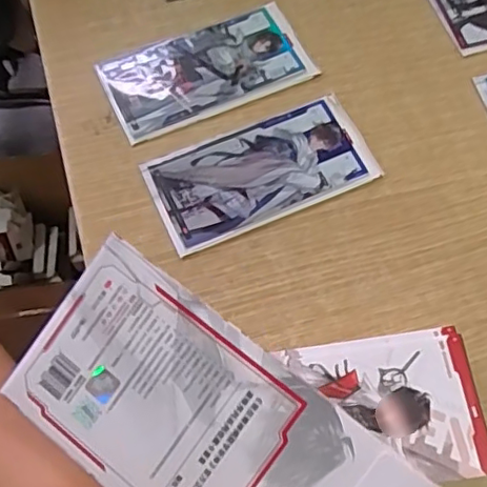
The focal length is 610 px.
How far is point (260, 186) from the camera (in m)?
0.452
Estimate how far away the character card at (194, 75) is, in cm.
48.7
